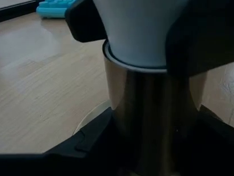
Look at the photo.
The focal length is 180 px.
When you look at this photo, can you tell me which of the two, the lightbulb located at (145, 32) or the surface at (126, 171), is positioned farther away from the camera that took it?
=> surface at (126, 171)
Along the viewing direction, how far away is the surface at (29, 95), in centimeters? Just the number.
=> 15.1
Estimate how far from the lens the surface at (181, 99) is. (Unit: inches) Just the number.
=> 2.5
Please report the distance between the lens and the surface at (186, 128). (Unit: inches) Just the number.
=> 3.0
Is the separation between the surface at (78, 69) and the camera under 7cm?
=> Nope
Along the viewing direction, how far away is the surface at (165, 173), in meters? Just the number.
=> 0.089
